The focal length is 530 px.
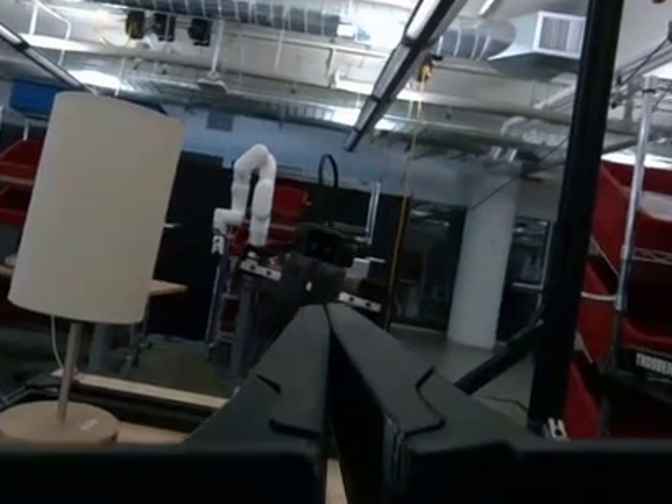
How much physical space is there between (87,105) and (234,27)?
4.507 m

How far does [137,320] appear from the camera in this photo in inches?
23.85

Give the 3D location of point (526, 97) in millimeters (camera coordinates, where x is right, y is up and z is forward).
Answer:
(1610, 1326, 4736)

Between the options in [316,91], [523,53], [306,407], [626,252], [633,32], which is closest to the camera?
[306,407]

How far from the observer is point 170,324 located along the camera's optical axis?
383.8 centimetres

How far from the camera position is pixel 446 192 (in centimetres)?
513.5

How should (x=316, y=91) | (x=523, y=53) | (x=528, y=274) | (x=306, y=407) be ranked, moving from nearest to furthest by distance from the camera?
(x=306, y=407) → (x=523, y=53) → (x=316, y=91) → (x=528, y=274)

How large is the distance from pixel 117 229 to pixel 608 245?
1582mm

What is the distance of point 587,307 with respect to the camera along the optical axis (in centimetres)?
174.5

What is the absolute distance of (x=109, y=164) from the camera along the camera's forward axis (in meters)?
0.558

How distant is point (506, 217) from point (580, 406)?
3676 millimetres

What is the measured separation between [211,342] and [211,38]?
105.28 inches

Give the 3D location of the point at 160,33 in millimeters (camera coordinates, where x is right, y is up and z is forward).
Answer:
(-1555, 1933, 4491)

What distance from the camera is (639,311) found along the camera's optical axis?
168.5 cm

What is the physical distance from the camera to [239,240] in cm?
292.1

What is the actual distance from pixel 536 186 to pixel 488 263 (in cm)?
87.7

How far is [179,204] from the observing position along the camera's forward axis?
12.438 feet

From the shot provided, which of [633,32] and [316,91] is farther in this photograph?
[316,91]

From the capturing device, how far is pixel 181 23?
14.926 feet

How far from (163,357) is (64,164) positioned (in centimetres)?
359.2

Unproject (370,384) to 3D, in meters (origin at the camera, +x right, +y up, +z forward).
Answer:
(0.004, -0.018, 0.074)

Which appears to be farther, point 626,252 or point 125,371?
point 125,371

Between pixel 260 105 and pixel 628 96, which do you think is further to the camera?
pixel 260 105
